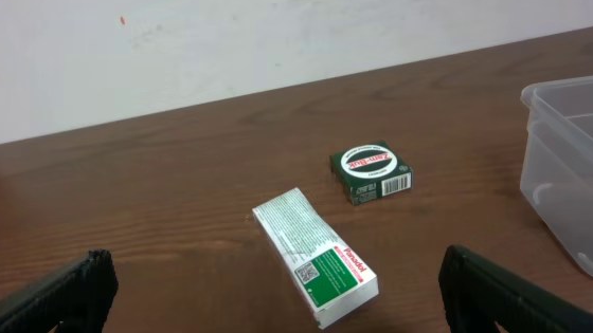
Where, right or left, would the container seen at (564, 163) be in a top-bottom flipped copy of the picture?
Answer:
right
Which thirds line could the container seen at (564, 163) reach without crossing the centre of the frame: left or right?
Answer:
right
